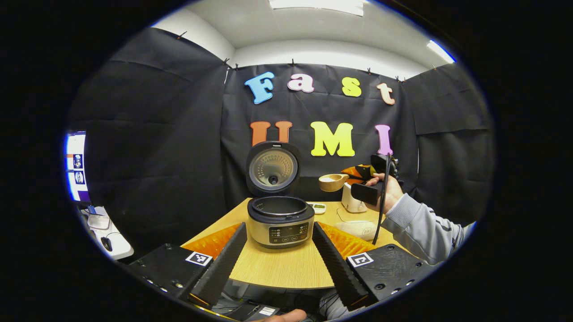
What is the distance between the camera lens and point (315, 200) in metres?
1.005

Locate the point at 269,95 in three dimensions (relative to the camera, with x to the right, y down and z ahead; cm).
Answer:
(-13.6, -61.3, 103.9)

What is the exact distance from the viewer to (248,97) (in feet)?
3.446

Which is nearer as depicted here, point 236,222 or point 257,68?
point 236,222

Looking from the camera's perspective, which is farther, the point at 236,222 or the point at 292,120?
the point at 292,120

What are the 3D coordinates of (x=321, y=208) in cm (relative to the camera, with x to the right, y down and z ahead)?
(20.4, 30.3, 76.6)

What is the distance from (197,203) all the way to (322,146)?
101.1cm

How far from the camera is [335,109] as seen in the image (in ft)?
3.281

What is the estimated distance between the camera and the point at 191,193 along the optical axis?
2.598 ft

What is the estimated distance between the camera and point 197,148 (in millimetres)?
843

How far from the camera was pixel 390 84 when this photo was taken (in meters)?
0.844

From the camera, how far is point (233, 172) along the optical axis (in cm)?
105.7

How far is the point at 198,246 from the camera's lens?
81 mm

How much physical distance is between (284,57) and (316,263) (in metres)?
1.648

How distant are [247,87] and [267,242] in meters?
1.245

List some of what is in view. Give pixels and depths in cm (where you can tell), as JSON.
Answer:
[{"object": "wooden spoon", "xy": [333, 182]}, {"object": "table", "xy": [273, 268], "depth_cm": 29.8}]

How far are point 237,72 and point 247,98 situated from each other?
0.372 metres

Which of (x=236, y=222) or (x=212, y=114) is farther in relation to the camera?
(x=212, y=114)
